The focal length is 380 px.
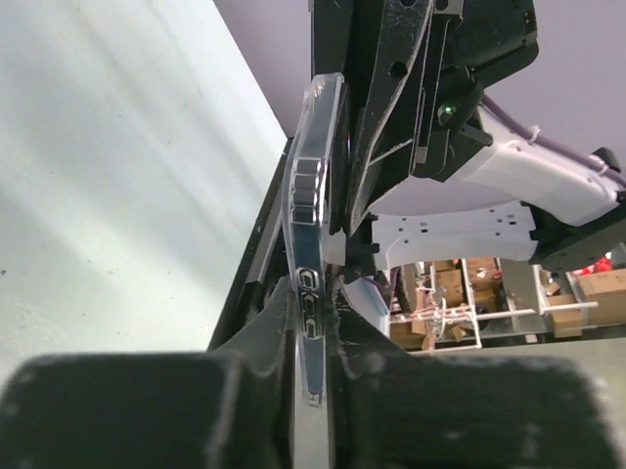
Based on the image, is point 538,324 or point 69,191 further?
point 538,324

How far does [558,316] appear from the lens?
3.49 meters

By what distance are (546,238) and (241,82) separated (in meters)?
0.47

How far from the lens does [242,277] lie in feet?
1.58

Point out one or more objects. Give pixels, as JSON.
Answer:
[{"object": "clear case", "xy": [311, 195]}]

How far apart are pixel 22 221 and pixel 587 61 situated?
737 millimetres

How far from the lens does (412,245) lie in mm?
488

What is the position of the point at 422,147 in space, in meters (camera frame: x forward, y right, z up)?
(0.230, 0.064, 0.055)

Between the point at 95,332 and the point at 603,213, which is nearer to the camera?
the point at 95,332

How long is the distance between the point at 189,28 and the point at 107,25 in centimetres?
14.2

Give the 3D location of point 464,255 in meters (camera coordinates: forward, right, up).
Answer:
(0.478, 0.185, -0.023)

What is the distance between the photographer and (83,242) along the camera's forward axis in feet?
0.97

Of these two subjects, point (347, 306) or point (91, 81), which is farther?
point (91, 81)

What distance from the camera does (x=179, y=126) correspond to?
0.43m

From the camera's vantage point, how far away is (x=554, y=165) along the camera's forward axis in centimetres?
35.3

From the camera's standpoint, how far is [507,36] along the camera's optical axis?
23.9cm

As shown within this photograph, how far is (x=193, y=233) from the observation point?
0.41 m

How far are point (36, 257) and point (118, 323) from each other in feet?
0.27
